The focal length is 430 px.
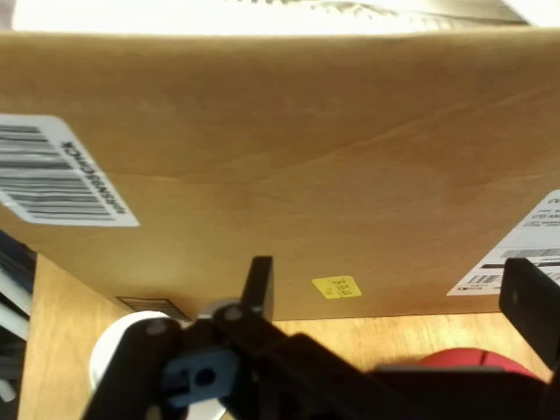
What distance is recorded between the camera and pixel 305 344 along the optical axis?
0.309 feet

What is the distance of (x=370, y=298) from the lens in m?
0.31

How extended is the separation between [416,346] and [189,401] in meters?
0.28

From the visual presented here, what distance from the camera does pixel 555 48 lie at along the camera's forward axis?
0.10 meters

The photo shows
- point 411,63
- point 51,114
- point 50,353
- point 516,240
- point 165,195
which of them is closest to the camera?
point 411,63

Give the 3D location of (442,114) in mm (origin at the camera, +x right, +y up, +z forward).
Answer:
(47, 28, 121)

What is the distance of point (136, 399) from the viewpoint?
0.09 m

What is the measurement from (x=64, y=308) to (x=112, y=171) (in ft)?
0.90

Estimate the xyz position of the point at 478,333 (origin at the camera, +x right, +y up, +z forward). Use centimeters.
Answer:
(17.1, -10.7, 35.8)

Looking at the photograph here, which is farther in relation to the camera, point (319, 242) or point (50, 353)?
point (50, 353)

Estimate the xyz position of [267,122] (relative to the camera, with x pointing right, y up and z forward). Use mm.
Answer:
(-4, 26, 126)

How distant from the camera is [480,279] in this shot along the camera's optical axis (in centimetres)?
26.6

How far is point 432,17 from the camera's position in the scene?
1.388ft

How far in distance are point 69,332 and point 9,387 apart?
35.52 inches

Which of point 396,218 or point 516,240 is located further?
point 516,240

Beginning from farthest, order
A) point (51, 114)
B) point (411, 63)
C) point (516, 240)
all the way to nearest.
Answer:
1. point (516, 240)
2. point (51, 114)
3. point (411, 63)

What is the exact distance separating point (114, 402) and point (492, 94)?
0.12 meters

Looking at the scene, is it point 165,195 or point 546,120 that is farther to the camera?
point 165,195

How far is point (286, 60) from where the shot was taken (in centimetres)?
10.5

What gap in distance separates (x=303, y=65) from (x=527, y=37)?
0.176ft

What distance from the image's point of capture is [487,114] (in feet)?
0.40

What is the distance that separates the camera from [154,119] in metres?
0.13

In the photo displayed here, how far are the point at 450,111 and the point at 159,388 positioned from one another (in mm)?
104
